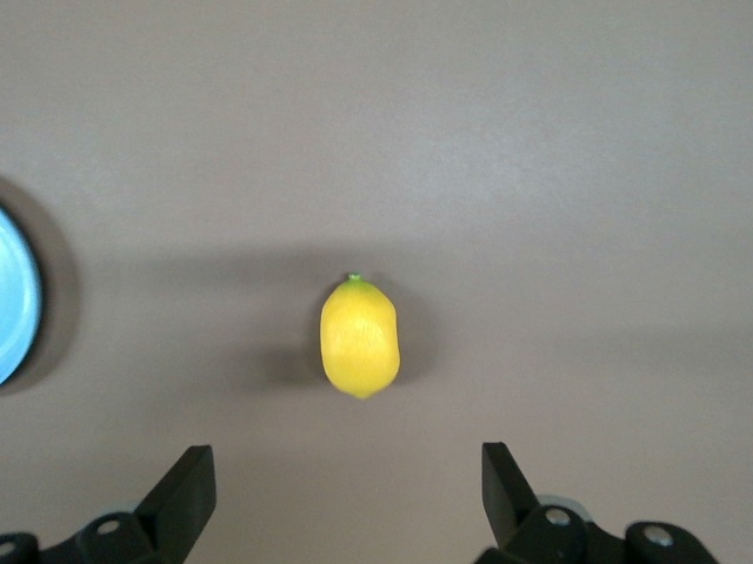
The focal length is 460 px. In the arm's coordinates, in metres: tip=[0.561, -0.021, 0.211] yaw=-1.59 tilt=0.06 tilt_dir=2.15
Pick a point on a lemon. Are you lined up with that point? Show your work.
Lemon: at (359, 338)
Where the gripper would land: (371, 341)
Gap right in the picture ≈ -0.008 m
Gap up in the picture ≈ 0.002 m
Picture right, in the arm's axes = (cos(yaw), sin(yaw)) = (cos(-1.59), sin(-1.59)) = (-0.019, -1.000)
Picture up, in the arm's axes = (-sin(yaw), cos(yaw)) = (1.000, -0.019)
Move = gap right * picture right + gap up * picture up = -0.008 * (-0.019, -1.000) + 0.002 * (1.000, -0.019) = (0.002, 0.008) m
Target = tip + move = (0.561, -0.021) + (0.002, 0.008) = (0.563, -0.013) m
Length of the move = sqrt(0.002^2 + 0.008^2) = 0.008 m
Lined up (within 0.02 m)? 0.008 < 0.02, so yes
